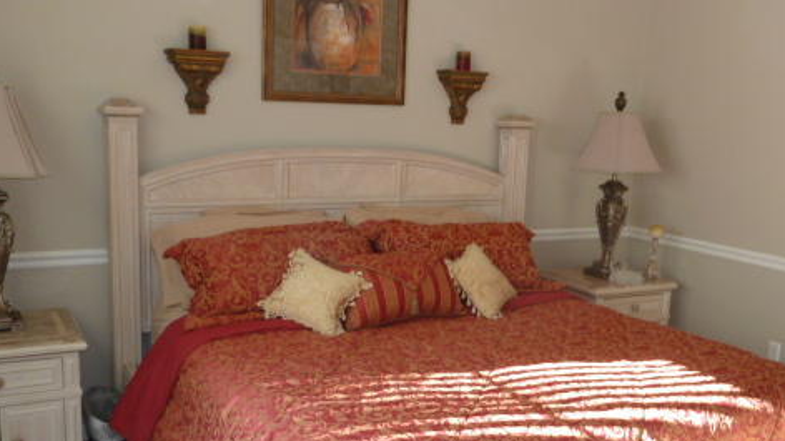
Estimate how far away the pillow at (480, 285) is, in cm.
323.7
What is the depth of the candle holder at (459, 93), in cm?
417.9
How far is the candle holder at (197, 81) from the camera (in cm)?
331.8
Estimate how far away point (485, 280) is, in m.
3.177
